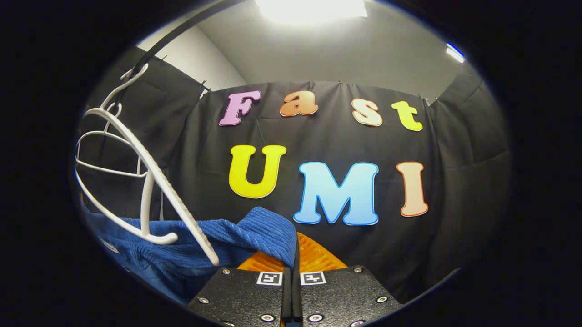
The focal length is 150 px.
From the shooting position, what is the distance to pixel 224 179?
736 millimetres

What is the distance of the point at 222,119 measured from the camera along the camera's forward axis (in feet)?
2.924

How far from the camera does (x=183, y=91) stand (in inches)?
32.76

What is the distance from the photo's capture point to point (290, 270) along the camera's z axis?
7.6 centimetres

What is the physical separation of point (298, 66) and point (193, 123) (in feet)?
6.678

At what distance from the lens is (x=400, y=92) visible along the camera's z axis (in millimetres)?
733

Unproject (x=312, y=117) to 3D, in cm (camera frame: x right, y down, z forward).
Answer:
(11.7, -31.7, 77.4)

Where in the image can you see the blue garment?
(218, 240)

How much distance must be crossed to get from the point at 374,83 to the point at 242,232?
10.099 feet

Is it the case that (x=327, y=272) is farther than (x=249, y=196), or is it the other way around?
(x=249, y=196)

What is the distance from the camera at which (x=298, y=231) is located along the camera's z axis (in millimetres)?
563

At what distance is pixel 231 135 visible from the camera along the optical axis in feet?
2.761

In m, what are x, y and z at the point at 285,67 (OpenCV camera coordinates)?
(-0.106, -1.921, 1.937)

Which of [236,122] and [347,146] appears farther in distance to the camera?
[236,122]

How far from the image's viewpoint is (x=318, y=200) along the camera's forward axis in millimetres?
605

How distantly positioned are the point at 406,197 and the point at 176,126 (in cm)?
154.3

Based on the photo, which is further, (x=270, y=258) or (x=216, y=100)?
(x=216, y=100)

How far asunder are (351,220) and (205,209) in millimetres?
727
